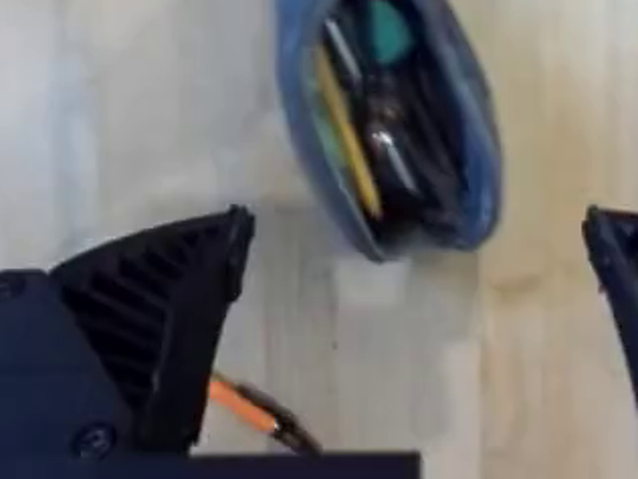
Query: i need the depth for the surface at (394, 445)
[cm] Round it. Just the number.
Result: 48
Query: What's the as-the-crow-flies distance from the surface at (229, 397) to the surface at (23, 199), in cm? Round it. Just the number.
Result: 16
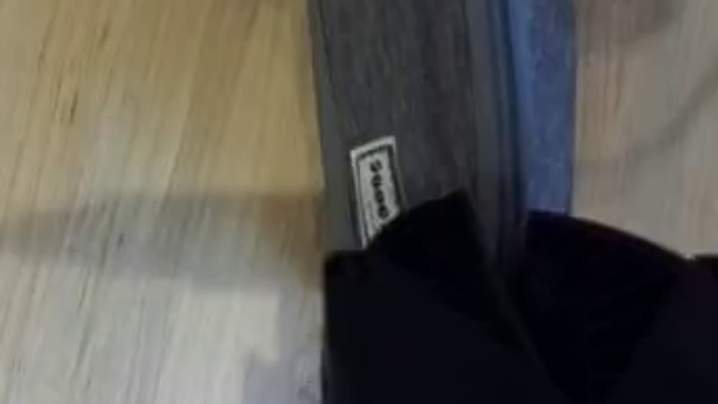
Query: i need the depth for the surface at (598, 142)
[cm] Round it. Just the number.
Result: 28
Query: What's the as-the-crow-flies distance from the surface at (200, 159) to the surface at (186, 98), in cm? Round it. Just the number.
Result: 2
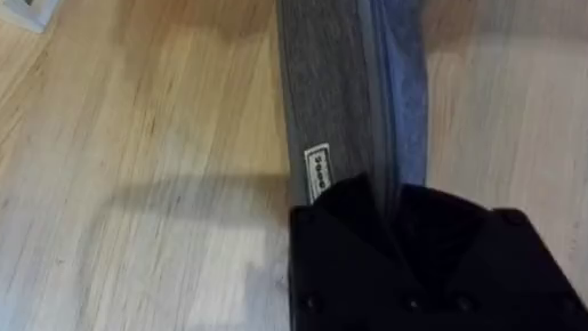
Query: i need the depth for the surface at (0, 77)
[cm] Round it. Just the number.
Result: 27
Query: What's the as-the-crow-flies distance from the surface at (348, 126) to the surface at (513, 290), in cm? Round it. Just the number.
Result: 12
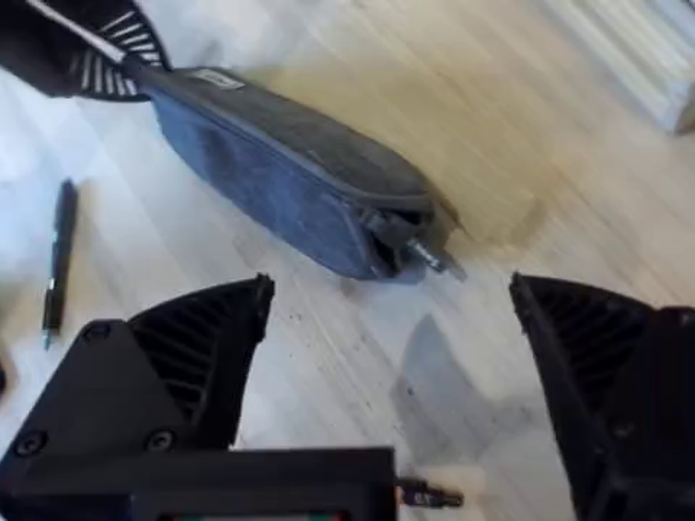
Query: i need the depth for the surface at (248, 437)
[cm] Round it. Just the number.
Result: 37
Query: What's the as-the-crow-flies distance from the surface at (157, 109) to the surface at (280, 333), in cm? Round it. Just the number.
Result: 17
